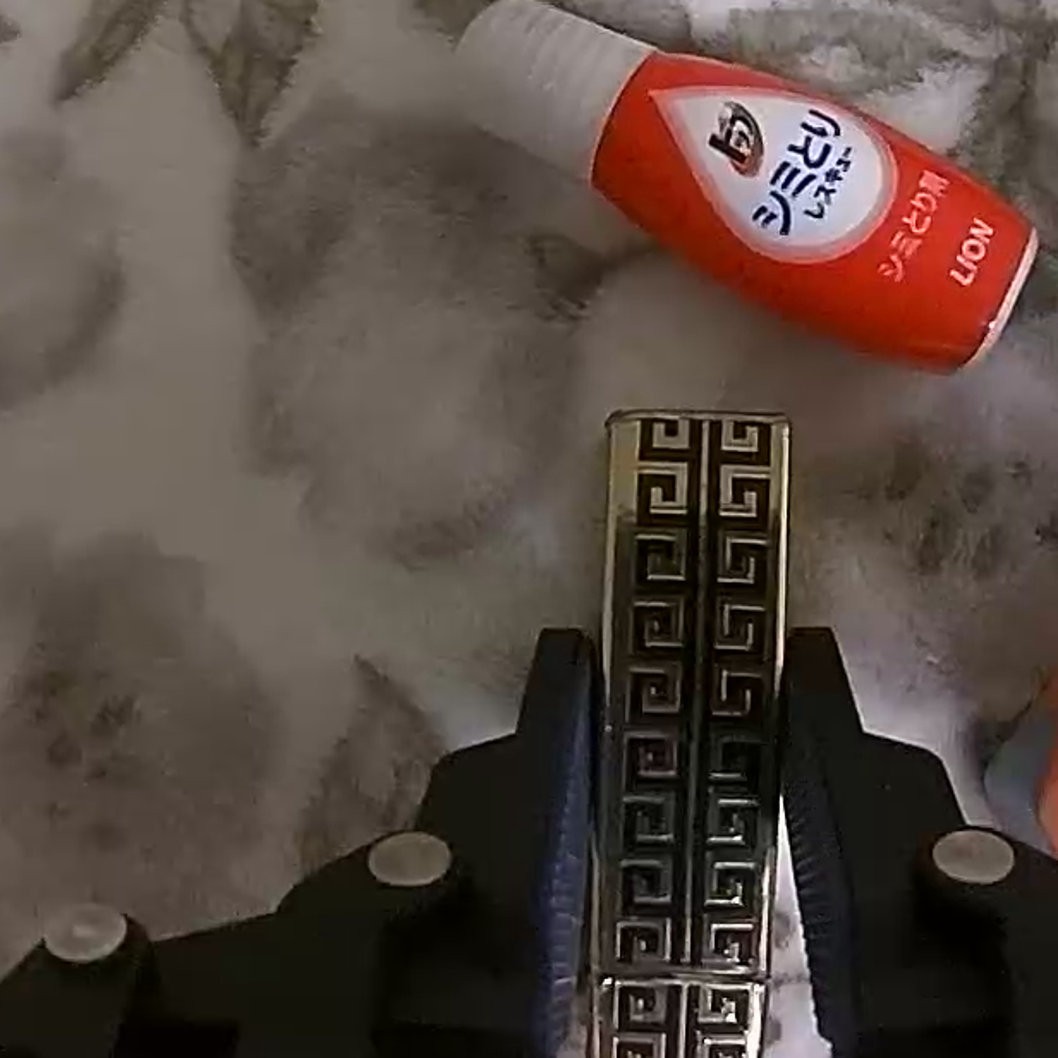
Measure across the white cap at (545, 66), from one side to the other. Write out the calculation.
True size ~ 1.7 cm
Opposite edges: (509, 139), (571, 15)
Apparent size = sqrt((571 - 509)**2 + (139 - 15)**2) = 139 px
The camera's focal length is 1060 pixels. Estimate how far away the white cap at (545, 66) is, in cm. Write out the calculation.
Distance = focal length * true size / apparent size = 1060 * 1.7 / 139 = 13.0 cm
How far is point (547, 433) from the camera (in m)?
0.130
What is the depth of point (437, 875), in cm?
7.5
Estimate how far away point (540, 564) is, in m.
0.127
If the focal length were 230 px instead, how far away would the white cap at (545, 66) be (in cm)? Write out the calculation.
Distance = focal length * true size / apparent size = 230 * 1.7 / 139 = 2.8 cm
